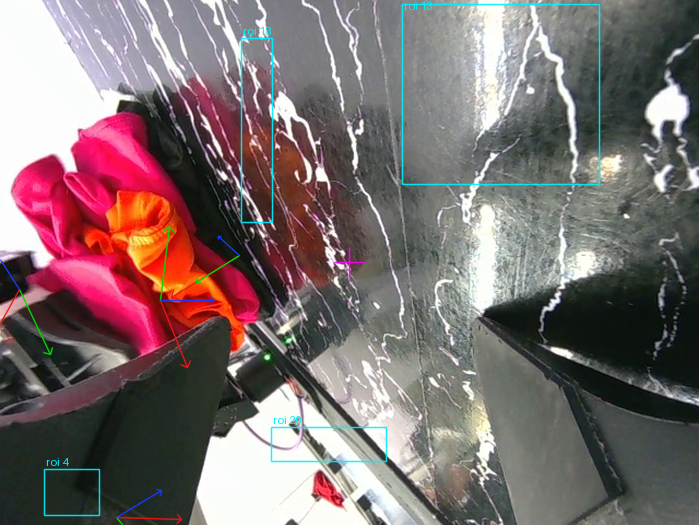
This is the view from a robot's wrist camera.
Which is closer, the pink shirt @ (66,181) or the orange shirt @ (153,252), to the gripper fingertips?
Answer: The orange shirt
